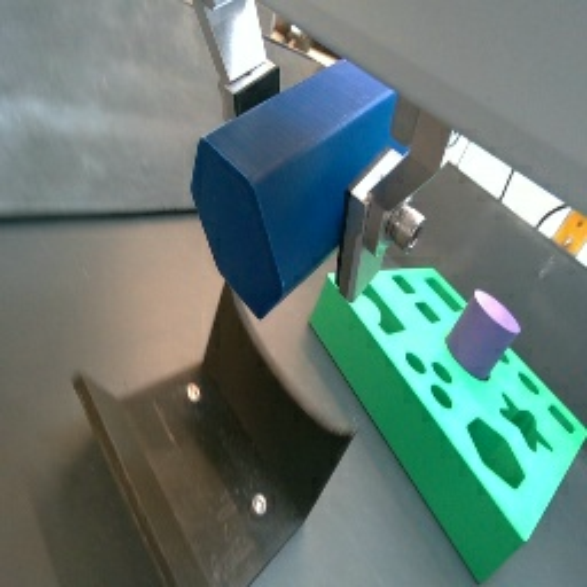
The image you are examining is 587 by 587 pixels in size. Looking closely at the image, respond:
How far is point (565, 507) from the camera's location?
14.84 inches

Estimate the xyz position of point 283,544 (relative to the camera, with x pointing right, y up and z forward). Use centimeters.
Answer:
(-0.2, -11.7, 22.0)

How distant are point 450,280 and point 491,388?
222mm

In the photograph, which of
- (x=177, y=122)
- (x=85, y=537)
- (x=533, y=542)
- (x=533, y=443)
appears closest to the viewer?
(x=85, y=537)

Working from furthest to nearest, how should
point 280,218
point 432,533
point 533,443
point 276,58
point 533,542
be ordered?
point 276,58 → point 533,443 → point 533,542 → point 432,533 → point 280,218

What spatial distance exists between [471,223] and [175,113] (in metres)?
0.44

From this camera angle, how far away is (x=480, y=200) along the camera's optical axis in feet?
1.78

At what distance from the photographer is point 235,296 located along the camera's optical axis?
253 mm

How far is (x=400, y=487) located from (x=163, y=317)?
0.23 meters

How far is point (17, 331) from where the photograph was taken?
243mm

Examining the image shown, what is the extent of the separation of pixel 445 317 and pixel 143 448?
1.157 ft

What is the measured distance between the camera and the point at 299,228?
0.11 meters

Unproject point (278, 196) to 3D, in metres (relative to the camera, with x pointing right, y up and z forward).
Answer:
(-0.002, 0.022, 0.106)

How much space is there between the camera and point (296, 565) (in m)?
0.22

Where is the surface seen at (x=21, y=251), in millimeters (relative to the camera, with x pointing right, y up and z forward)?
(-216, 26, 289)

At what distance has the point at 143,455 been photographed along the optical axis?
8.58 inches

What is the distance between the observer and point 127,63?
0.39 metres

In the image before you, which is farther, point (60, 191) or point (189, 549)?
point (60, 191)

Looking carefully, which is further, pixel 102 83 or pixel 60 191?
pixel 102 83

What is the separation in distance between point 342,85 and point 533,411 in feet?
1.21

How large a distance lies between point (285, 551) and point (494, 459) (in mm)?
211

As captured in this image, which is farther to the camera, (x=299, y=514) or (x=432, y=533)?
(x=432, y=533)

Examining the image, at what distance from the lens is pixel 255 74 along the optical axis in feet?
0.46
